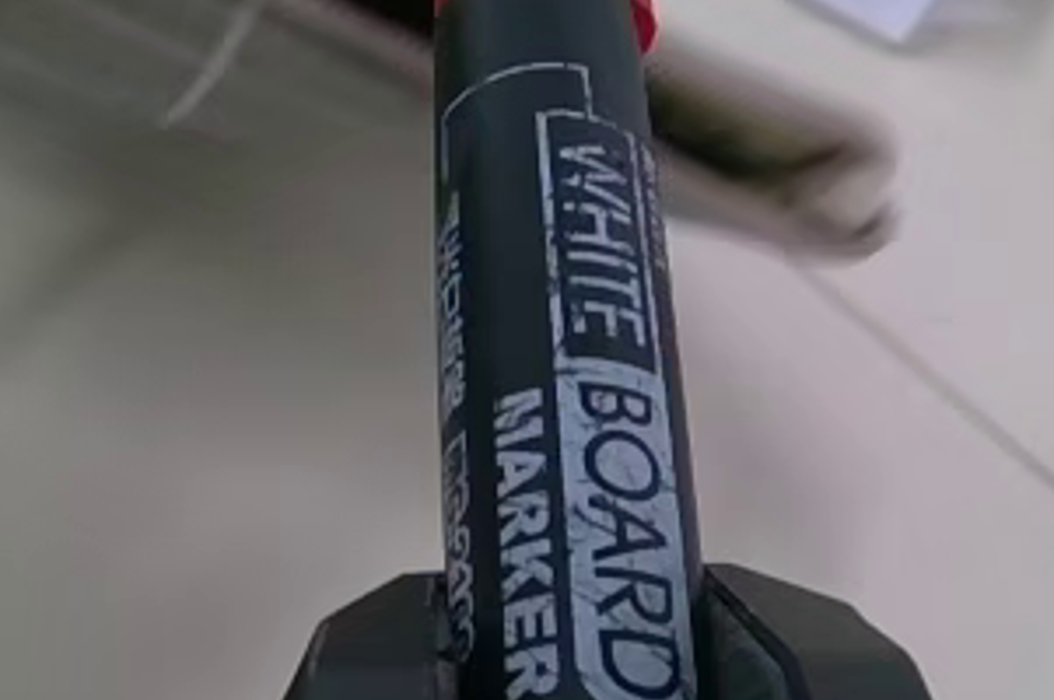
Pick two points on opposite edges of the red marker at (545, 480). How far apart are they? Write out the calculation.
Physical size ≈ 1.6 cm
Edge pixels: (443, 487), (688, 471)
Size in the image = √((688 - 443)² + (487 - 471)²) = 246 px
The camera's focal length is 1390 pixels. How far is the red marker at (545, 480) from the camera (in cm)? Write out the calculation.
Depth = focal length × physical size / size in the image = 1390 × 1.6 / 246 = 9.0 cm
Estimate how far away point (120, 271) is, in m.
0.215
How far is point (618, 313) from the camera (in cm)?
9.9
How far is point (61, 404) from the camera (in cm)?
19.7
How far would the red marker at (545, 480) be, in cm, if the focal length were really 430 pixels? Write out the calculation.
Depth = focal length × physical size / size in the image = 430 × 1.6 / 246 = 2.8 cm
